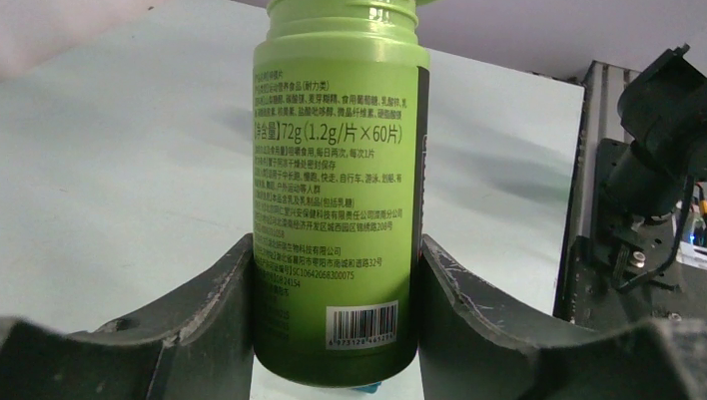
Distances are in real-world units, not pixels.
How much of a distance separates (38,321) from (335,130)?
0.35m

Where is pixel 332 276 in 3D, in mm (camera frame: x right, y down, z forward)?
(-5, 19, 106)

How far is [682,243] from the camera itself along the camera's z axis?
414 mm

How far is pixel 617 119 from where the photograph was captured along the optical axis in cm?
55.3

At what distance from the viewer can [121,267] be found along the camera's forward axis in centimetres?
36.5

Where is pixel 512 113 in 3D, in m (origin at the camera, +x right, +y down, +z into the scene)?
(0.206, -0.113, 0.554)

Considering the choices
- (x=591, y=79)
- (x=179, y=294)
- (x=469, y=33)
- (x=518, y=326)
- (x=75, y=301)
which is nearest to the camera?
(x=518, y=326)

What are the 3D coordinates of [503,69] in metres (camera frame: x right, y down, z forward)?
(0.222, -0.194, 0.633)

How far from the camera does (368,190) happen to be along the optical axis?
105mm

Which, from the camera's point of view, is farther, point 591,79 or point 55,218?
point 591,79

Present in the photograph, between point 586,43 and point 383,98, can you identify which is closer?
point 383,98

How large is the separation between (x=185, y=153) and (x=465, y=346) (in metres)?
0.44

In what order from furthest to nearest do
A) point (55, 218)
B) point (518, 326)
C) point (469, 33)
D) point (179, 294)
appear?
point (469, 33) → point (55, 218) → point (179, 294) → point (518, 326)

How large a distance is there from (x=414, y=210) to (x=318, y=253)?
29mm

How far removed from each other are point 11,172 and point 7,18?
254 millimetres

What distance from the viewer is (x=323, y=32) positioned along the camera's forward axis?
0.10 meters

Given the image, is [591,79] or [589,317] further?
[591,79]

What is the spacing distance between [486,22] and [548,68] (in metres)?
0.12

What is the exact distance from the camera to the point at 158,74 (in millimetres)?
580

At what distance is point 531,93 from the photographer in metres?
0.59

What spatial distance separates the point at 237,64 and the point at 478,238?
41.6 cm

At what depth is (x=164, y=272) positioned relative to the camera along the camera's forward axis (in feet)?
1.19

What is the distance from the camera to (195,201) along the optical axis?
0.42 metres
